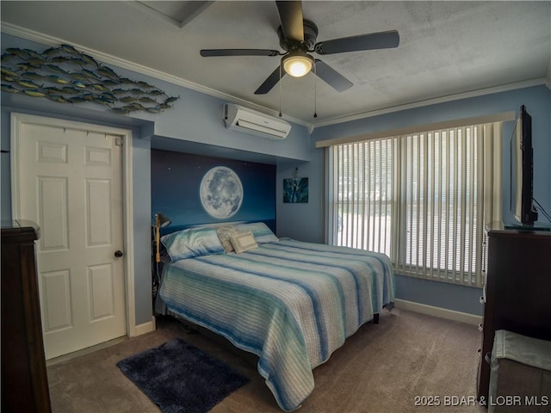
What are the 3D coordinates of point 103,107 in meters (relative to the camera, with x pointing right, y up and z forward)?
(-1.45, 0.84, 2.32)

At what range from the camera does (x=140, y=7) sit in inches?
67.2

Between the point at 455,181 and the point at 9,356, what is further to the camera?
the point at 455,181

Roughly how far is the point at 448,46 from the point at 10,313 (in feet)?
9.78

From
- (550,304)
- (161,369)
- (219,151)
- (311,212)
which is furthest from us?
(311,212)

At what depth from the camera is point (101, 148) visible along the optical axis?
2.64 metres

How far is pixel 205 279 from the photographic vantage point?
2.46 m

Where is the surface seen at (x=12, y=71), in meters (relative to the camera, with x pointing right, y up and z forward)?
(-1.82, 0.93, 1.91)

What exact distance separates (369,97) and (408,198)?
4.35 ft

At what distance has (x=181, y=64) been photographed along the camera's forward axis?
2453 millimetres

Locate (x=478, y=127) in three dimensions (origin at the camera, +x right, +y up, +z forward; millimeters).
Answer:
(2190, 851, 2967)

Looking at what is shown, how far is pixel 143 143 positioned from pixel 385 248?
10.4 feet

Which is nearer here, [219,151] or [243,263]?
[243,263]

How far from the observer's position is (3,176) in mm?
2088

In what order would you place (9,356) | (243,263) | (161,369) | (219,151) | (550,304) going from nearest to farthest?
(9,356) < (550,304) < (161,369) < (243,263) < (219,151)

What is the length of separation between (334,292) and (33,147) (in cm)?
275

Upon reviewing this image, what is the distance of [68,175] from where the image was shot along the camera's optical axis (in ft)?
8.07

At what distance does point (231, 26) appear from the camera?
1900mm

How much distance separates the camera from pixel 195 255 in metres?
3.06

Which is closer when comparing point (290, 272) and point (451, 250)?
point (290, 272)

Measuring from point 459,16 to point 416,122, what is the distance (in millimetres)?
1685

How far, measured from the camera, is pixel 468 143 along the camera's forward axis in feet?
9.93

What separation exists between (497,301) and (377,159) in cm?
226
